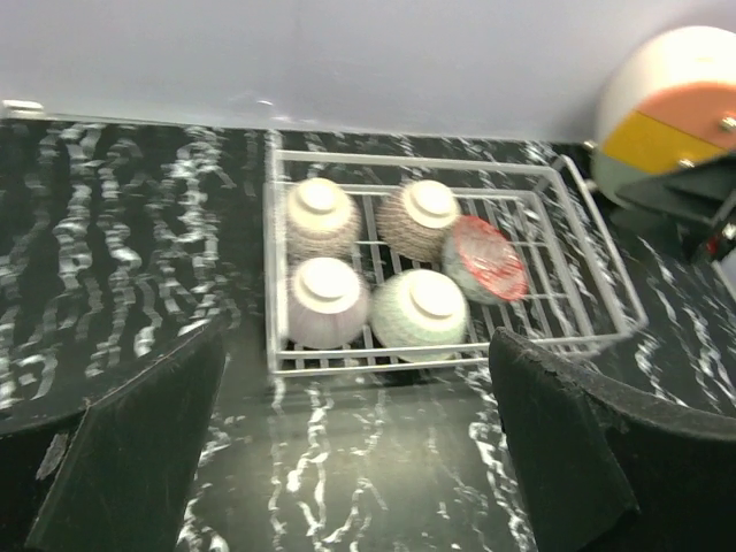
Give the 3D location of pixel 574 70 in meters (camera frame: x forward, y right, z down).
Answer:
(0.732, 0.353, -0.342)

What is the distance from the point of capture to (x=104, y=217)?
563 mm

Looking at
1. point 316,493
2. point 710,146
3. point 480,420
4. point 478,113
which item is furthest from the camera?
point 478,113

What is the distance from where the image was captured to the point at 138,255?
546 millimetres

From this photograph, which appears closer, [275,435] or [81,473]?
[81,473]

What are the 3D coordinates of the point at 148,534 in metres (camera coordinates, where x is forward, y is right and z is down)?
(0.098, -0.046, 0.056)

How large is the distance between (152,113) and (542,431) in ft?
2.36

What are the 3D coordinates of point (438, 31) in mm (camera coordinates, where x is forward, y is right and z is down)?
(640, 113, -355)

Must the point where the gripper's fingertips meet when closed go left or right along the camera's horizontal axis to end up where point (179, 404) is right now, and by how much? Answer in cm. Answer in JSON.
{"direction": "left", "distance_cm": 4.4}

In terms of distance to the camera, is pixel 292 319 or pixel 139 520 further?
pixel 292 319

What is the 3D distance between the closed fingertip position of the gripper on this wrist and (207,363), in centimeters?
4.7

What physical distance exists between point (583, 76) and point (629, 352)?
456 mm

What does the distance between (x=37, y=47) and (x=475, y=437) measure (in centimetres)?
73.2

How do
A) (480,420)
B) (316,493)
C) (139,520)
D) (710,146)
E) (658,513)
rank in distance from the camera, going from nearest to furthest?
1. (658,513)
2. (139,520)
3. (316,493)
4. (480,420)
5. (710,146)

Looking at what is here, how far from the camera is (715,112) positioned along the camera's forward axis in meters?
0.60

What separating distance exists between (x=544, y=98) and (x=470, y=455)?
60.4 cm

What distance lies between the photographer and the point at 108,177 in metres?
0.59

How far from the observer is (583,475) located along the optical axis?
8.5 cm

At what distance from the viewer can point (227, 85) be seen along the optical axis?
656 millimetres

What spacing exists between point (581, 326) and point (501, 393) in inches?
22.44

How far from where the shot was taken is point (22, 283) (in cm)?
49.7

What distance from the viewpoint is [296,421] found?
0.49m

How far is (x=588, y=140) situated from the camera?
86.4 cm

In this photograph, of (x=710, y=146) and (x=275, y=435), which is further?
(x=710, y=146)

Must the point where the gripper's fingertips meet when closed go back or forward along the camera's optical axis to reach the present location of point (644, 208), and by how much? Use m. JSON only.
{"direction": "forward", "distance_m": 0.229}

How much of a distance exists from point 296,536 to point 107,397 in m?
0.41

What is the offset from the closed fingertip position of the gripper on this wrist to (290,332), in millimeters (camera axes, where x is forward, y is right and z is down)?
(318, -70, 37)
